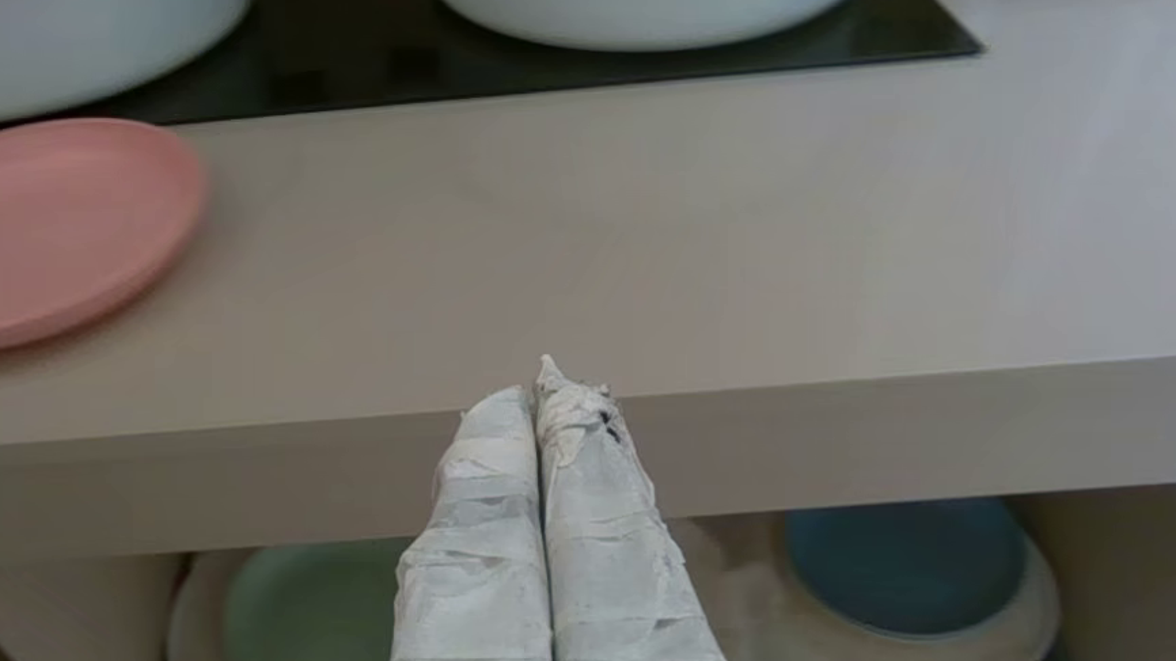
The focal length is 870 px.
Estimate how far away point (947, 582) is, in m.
0.72
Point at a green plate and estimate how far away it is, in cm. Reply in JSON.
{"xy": [304, 630], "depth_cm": 76.2}
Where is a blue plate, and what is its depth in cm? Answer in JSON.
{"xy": [902, 566], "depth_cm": 74.1}
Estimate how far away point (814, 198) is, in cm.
43.3
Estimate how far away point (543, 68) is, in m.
0.54
